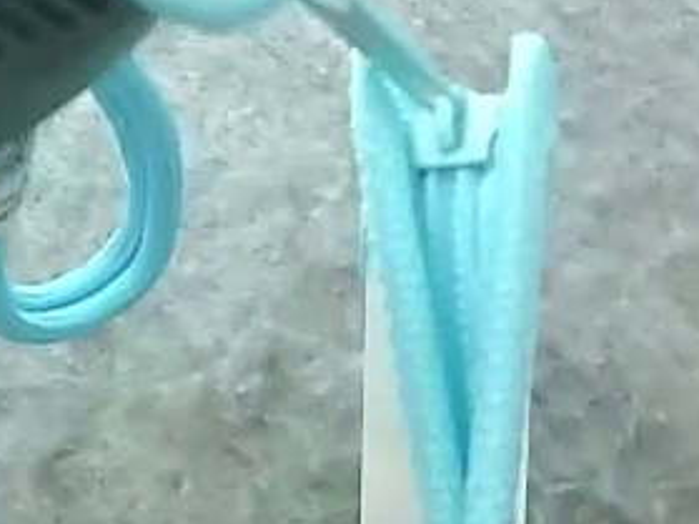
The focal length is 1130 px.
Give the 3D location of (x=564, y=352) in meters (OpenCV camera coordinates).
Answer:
(0.054, 0.023, 0.285)

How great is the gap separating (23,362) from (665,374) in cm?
15.5

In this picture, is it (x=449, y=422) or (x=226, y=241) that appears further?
(x=226, y=241)

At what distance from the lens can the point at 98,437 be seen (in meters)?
0.27

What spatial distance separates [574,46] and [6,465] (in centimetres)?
19.2

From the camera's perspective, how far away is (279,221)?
0.989ft

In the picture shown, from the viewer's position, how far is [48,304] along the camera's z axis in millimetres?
198

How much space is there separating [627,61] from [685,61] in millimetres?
18

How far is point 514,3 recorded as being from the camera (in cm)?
34.3

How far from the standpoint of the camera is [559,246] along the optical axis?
0.990 ft

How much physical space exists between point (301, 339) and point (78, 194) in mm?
67

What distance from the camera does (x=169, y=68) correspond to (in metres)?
0.32

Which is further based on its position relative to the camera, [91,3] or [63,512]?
[63,512]

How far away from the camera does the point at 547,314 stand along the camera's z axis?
0.29 m

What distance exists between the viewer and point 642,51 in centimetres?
33.7

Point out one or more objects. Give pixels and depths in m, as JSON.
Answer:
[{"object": "slider", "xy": [449, 124], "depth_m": 0.138}]

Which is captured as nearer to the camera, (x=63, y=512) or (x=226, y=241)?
(x=63, y=512)

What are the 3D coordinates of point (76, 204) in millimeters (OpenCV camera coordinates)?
(-66, -13, 301)
